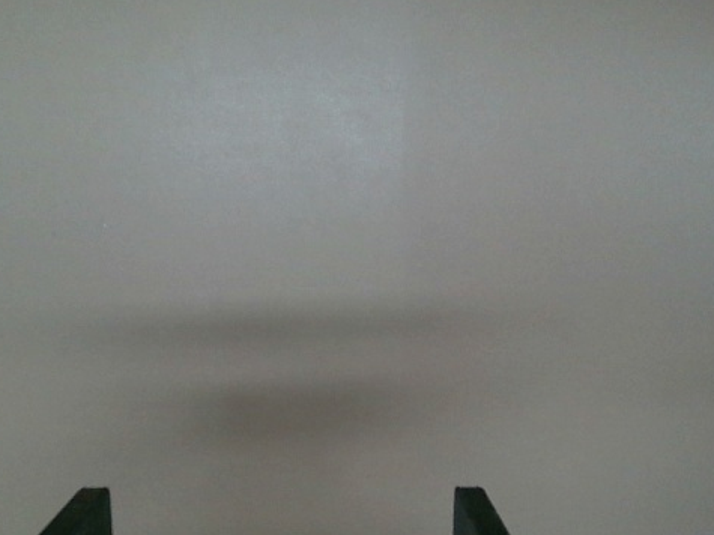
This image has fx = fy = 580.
Seen from the camera, the spot at pixel (638, 493) lies at a depth of 59.4 centimetres.
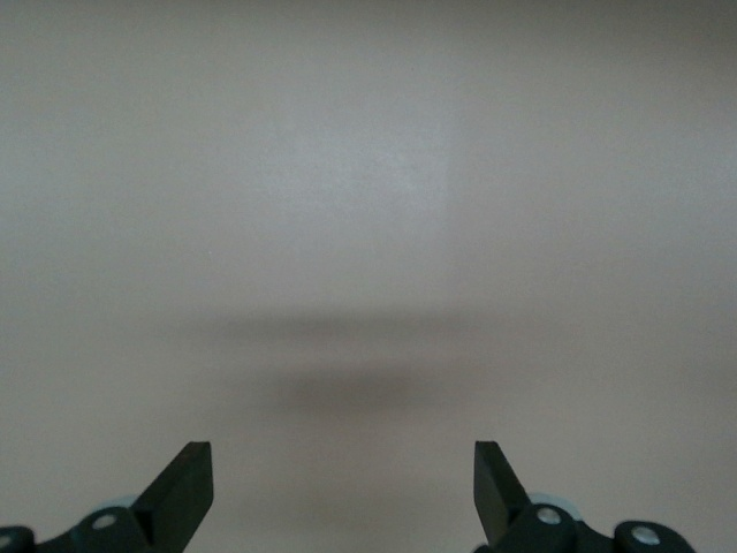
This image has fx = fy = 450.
Seen from the camera, the spot at pixel (143, 123) lies at a depth of 49.3 centimetres.
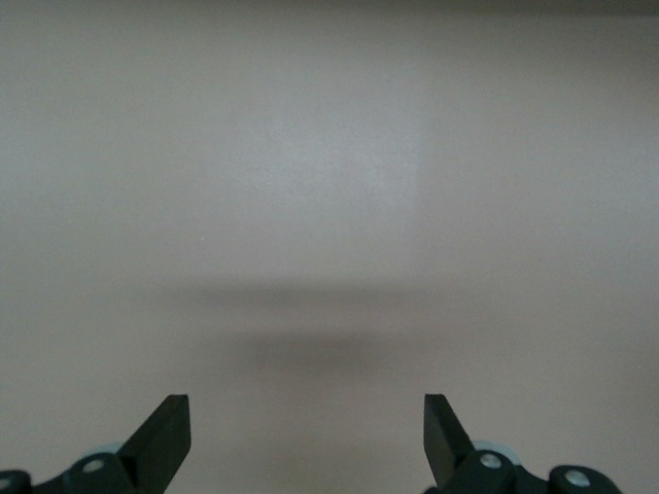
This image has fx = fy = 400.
Seen from the camera, the spot at pixel (154, 97) lies at a depth of 49.4 centimetres.
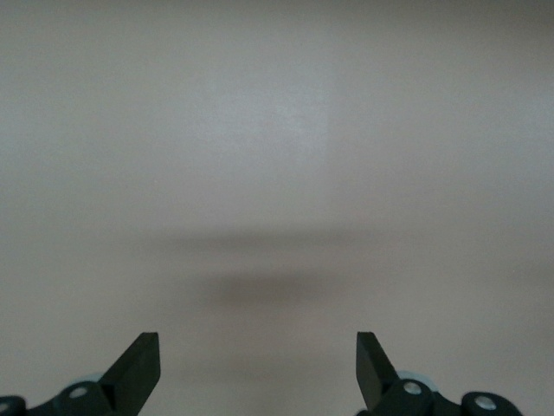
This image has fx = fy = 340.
Seen from the camera, the spot at pixel (119, 324) lies at a depth of 55.0 centimetres.
